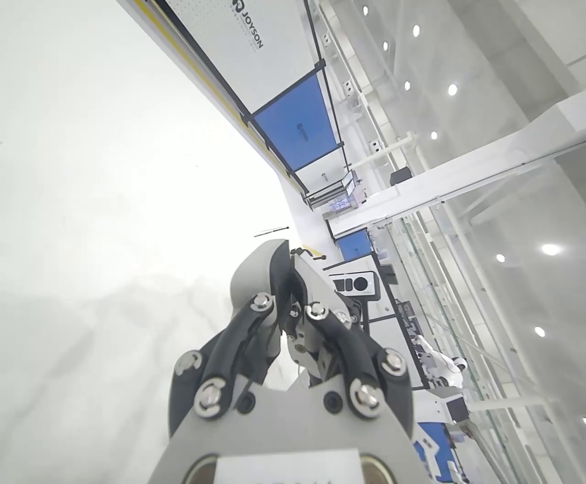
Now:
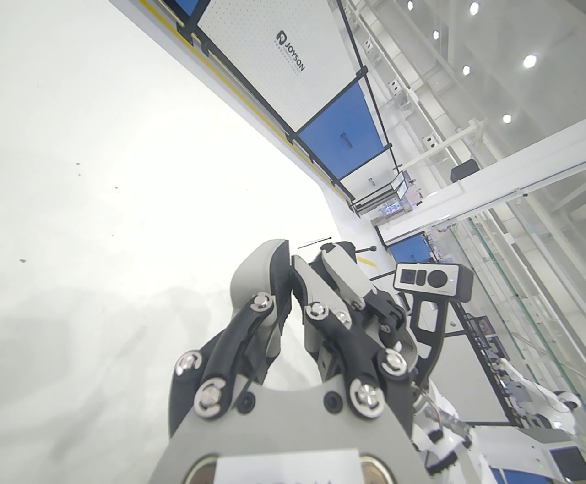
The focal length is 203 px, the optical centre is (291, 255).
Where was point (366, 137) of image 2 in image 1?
[321, 132]
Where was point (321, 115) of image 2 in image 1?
[279, 101]
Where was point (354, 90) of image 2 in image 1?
[311, 82]
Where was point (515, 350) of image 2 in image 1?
[427, 327]
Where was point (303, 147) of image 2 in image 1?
[259, 131]
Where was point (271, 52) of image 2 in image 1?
[226, 18]
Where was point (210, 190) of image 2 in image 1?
[152, 160]
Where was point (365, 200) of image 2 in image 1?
[318, 194]
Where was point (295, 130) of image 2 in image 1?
[251, 112]
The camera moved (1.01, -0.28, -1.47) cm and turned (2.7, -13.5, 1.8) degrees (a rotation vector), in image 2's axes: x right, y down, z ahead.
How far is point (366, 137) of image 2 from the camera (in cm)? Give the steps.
Match in image 1: (321, 132)
Lens distortion: small
With the camera's turn undone = (321, 132) rotated by (-2.7, 13.5, -1.8) degrees = (367, 136)
Parallax in x = 367 − 366 = 1 px, too small to triangulate
Depth by eye ≈ 270.1 cm
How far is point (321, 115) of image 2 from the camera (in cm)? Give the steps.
Match in image 1: (279, 101)
Lens distortion: small
With the camera's turn undone = (279, 101) rotated by (-2.7, 13.5, -1.8) degrees = (322, 114)
Parallax in x = 322 − 321 = 1 px, too small to triangulate
Depth by eye ≈ 236.9 cm
